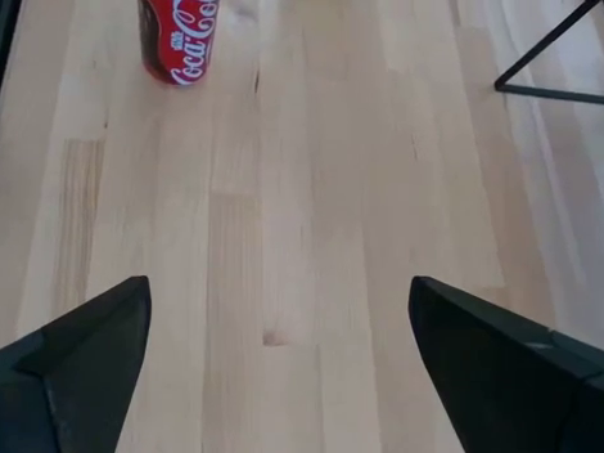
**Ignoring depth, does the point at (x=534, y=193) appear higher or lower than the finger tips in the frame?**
Higher

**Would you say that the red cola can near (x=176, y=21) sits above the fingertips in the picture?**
Yes

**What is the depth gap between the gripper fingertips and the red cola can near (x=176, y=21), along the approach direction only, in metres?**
0.257 metres

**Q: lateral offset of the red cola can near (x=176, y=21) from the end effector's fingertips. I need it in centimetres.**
Left 6.2 centimetres

